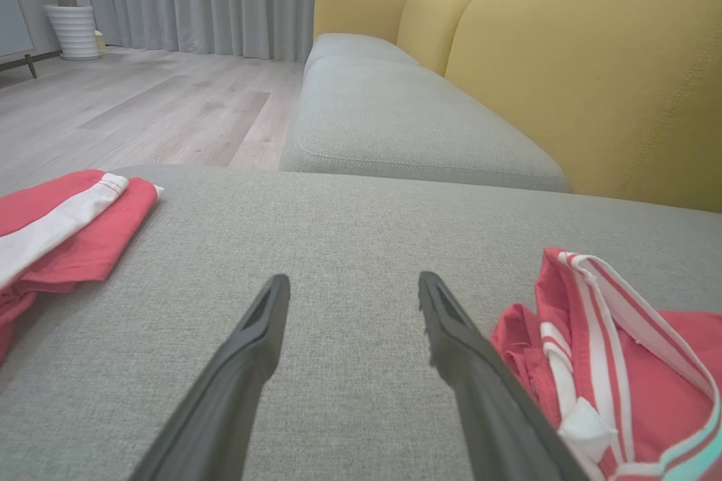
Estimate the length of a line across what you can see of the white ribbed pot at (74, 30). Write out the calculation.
Actual size ≈ 28.6 cm
Endpoints: (56, 34), (95, 27)
Size in pixels = √((95 - 56)² + (34 - 27)²) = 40 px
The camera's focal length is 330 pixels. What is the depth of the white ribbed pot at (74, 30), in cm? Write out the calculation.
Distance from the camera = focal length · actual size / size in pixels = 330 · 28.6 / 40 = 235.9 cm
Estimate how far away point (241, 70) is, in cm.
269.8
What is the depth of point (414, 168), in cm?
57.3
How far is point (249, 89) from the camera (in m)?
2.22
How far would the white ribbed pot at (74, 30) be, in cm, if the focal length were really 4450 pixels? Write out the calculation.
Distance from the camera = focal length · actual size / size in pixels = 4450 · 28.6 / 40 = 3181.8 cm
